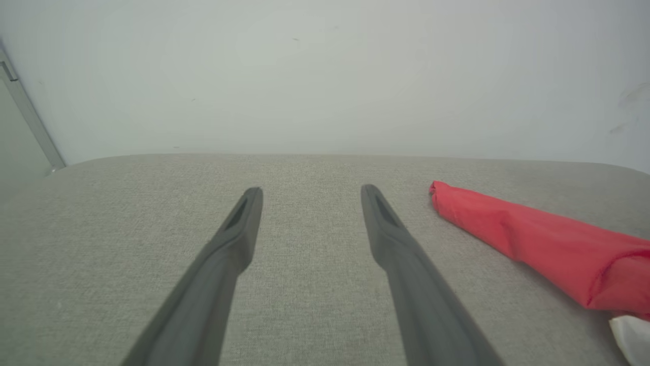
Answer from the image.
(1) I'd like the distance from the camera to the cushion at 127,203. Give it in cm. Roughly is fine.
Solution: 28 cm
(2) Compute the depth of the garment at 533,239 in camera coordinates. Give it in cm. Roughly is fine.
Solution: 21 cm
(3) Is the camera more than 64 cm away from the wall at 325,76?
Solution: no
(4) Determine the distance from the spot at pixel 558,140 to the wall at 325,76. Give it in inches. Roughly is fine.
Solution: 24 in
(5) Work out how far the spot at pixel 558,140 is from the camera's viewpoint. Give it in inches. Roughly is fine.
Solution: 24 in
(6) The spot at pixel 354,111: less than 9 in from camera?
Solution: no
